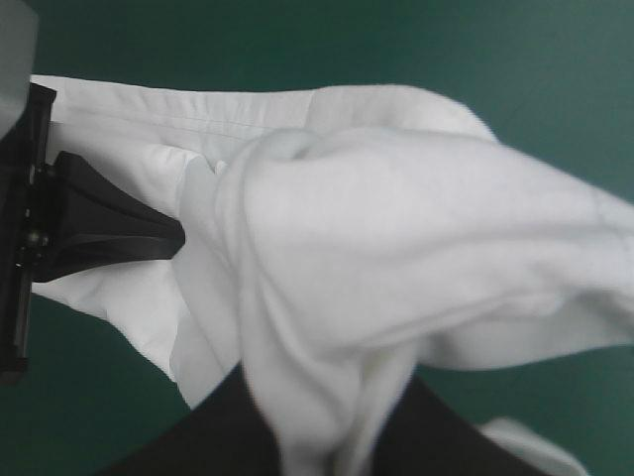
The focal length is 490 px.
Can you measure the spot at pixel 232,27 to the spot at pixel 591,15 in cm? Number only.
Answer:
17.5
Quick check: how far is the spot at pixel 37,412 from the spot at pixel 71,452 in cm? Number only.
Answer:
4.2
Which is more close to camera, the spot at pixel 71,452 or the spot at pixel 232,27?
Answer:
spot at pixel 232,27
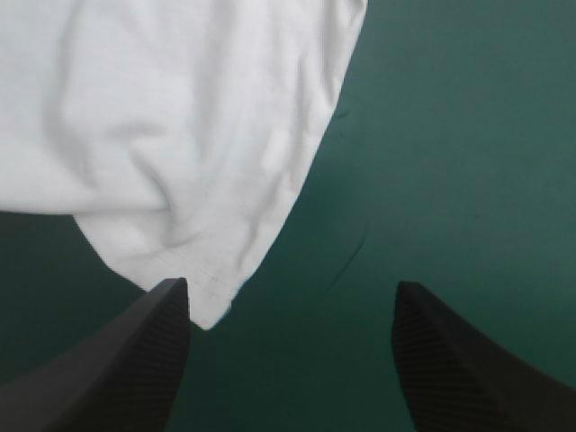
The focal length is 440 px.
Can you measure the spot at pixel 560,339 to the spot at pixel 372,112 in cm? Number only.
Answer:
16.3
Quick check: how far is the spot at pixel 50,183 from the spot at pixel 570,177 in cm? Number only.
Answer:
25.5
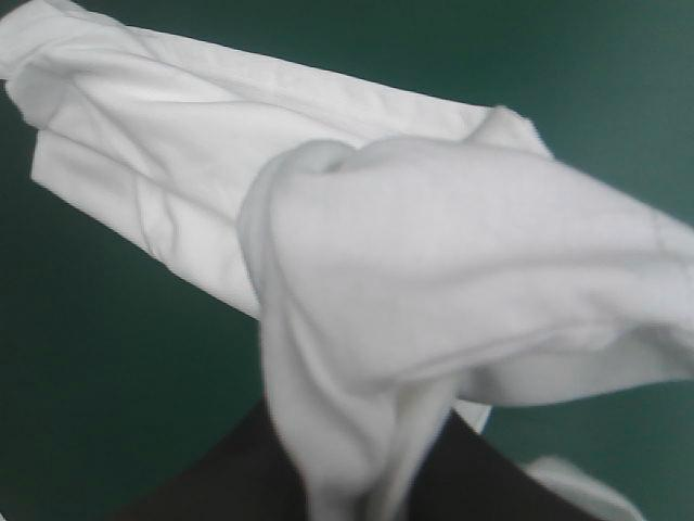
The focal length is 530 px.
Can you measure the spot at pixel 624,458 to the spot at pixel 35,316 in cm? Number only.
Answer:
38.8
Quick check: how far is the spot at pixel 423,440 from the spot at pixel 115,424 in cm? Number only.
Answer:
34.4
